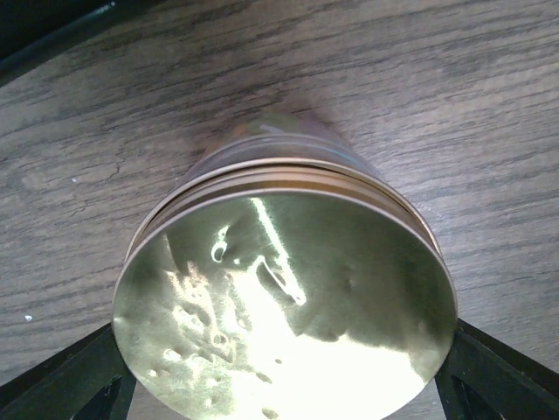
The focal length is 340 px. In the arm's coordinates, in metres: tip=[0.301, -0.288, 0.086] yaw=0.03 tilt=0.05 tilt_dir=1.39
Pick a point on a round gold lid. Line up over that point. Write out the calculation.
Round gold lid: at (290, 305)
Where the gripper would land: (285, 337)
Offset right in the picture: about 0.001 m
Offset up in the picture: about 0.020 m
Picture right, in the arm's axes = (cos(yaw), sin(yaw)) = (cos(0.03), sin(0.03)) = (1.000, 0.030)
Picture up, in the arm's axes = (-sin(yaw), cos(yaw)) = (-0.030, 1.000)
Move = offset right * picture right + offset up * picture up = 0.001 * (1.000, 0.030) + 0.020 * (-0.030, 1.000) = (0.000, 0.020) m
New position = tip + move = (0.301, -0.288) + (0.000, 0.020) = (0.301, -0.268) m
Distance to move = sqrt(0.000^2 + 0.020^2) = 0.02000 m
Lined up before the move (within 0.02 m)? 0.02000 >= 0.02, so no
